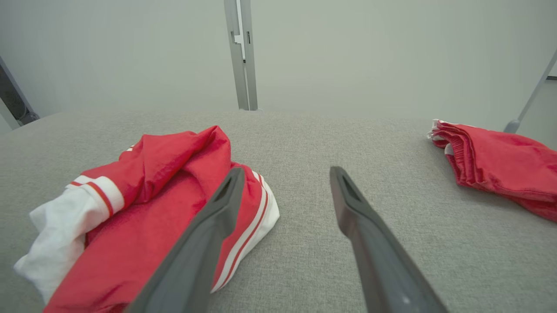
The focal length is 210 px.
What is the distance between the camera and the surface at (494, 38)? Answer: Roughly 611 mm.
How far does the garment at (144, 204) lie from the point of view of this shot? Answer: Roughly 194 mm.
Could you tell me how far apart the garment at (144, 204) and the surface at (96, 186) really are? Answer: Roughly 40 mm.
Which would the camera see as farther away: the surface at (387, 91) or the surface at (96, 186)? Answer: The surface at (387, 91).
how far is it the surface at (194, 265) to the surface at (500, 93) Answer: Roughly 1017 mm.
What's the depth to the surface at (234, 21)? Answer: Roughly 679 mm.
What's the camera's distance to the surface at (500, 93)? Answer: Roughly 688 mm.
In terms of depth, which comes first from the camera: the surface at (194, 265) or the surface at (85, 32)? Answer: The surface at (194, 265).
